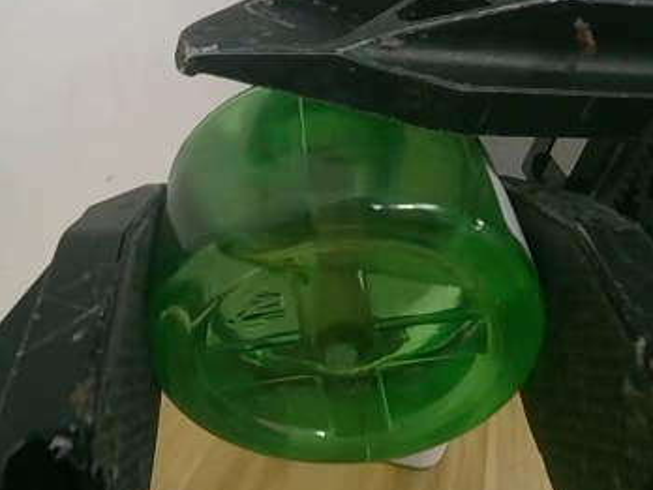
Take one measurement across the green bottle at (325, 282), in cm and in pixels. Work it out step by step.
Actual size ≈ 4.2 cm
Edges: (156, 251), (542, 322)
Apparent size = √((542 - 156)² + (322 - 251)²) = 392 px
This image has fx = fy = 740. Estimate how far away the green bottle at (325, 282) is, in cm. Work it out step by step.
Depth = focal length · actual size / apparent size = 740 · 4.2 / 392 = 7.9 cm
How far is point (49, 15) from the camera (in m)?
0.31
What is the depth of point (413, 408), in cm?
8.2
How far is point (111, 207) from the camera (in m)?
0.09
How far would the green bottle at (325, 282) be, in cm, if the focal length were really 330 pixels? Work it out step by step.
Depth = focal length · actual size / apparent size = 330 · 4.2 / 392 = 3.5 cm
